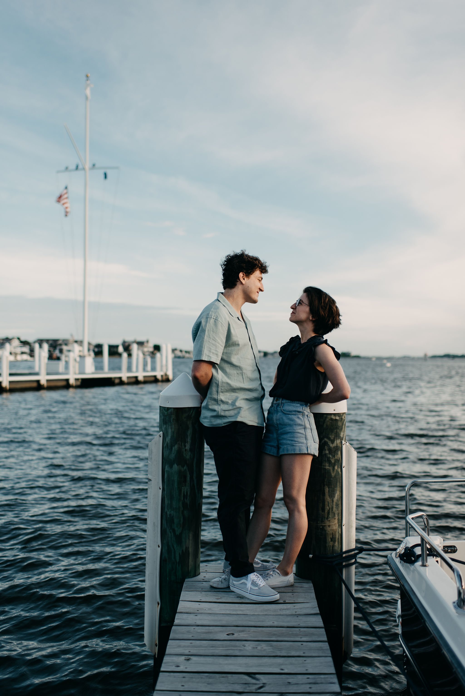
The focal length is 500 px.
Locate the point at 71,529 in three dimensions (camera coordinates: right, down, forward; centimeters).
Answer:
(-236, 267, 734)

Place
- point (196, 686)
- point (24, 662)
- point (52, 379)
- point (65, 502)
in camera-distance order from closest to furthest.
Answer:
point (196, 686) < point (24, 662) < point (65, 502) < point (52, 379)

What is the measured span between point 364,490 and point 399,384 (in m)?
42.1

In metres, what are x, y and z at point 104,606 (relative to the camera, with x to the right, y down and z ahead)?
(-1.33, 2.70, 5.22)

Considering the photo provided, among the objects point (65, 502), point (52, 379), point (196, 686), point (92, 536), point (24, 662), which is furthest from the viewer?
point (52, 379)

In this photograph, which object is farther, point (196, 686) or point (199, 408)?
point (199, 408)

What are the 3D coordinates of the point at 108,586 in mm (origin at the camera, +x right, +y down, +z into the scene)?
(-1392, 2691, 5633)

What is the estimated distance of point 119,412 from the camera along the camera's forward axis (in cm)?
2084

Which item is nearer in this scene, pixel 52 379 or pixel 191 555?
pixel 191 555

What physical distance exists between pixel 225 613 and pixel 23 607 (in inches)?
129

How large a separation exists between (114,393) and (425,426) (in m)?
17.3

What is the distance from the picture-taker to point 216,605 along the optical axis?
3.03 meters

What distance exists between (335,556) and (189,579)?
989 millimetres

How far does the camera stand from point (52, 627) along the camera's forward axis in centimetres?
482

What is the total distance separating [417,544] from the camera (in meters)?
3.23

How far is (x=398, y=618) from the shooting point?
3400 mm

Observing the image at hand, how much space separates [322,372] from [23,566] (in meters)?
4.94

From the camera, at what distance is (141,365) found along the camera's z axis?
36.9 meters

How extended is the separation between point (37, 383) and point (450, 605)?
2865 centimetres

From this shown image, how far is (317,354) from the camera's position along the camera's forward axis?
10.1 feet

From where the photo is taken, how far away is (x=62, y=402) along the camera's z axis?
23406 millimetres

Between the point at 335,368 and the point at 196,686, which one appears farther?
the point at 335,368

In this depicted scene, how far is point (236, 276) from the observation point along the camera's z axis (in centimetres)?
313
